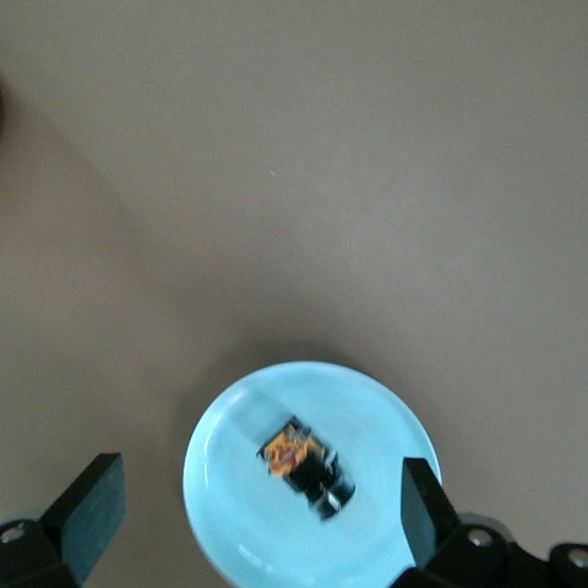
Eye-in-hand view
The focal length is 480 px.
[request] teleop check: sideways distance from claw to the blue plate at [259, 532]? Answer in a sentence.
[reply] The lateral offset of the blue plate from the gripper fingertips is 0.016 m to the left.
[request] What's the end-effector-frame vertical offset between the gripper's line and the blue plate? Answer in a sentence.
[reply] In the gripper's frame, the blue plate sits relative to its pointing line, up or down, at 0.134 m down.
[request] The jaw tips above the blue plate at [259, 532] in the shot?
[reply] Yep.
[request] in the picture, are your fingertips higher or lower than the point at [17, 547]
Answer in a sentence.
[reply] In the picture, the fingertips appear higher than the point at [17, 547].
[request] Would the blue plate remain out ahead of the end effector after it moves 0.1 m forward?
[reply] Yep.
